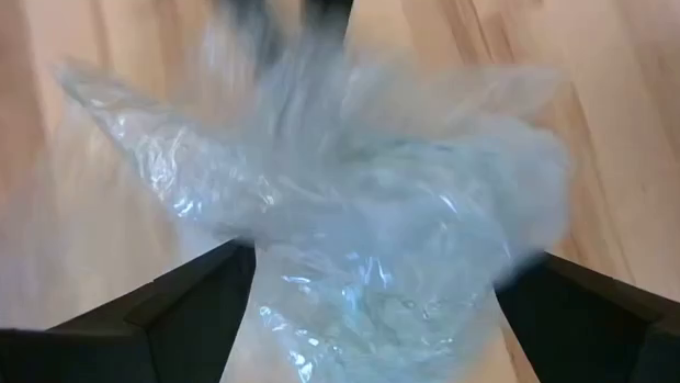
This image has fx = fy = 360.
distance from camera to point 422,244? The estimated depth of point 422,244 from the camera is 7.7 inches.
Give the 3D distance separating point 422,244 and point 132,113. The distance of point 422,244 from point 132,113 is about 7.0 inches.
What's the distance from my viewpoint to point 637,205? The z-distance from the camera to point 637,205 is 7.9 inches.
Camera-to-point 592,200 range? In this image, the depth of point 592,200 is roughly 7.9 inches.
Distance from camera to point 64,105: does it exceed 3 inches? yes
